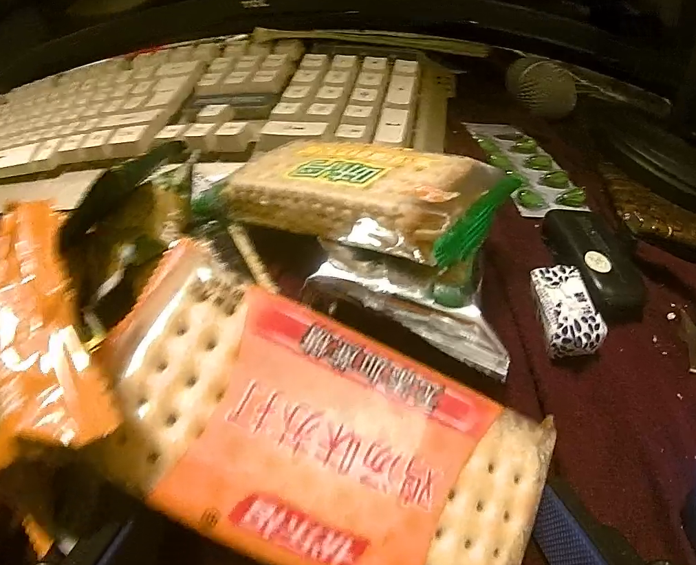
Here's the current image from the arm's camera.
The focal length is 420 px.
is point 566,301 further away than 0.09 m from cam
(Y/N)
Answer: Y
